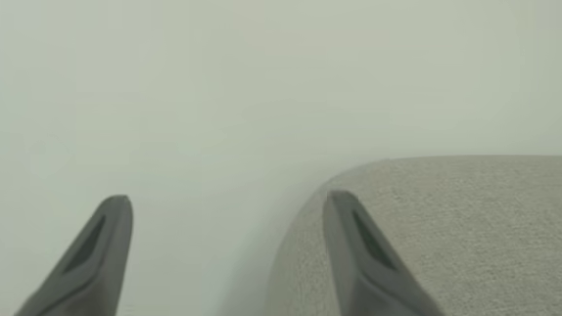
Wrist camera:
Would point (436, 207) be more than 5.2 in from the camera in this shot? Yes.
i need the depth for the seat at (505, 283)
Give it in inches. About 10.2 in.
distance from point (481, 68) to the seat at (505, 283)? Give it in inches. About 9.0 in.
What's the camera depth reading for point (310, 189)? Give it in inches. About 19.4 in.
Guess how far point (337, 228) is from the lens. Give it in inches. About 3.9 in.
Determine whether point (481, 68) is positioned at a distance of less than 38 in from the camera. Yes.
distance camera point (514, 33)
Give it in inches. About 16.6 in.
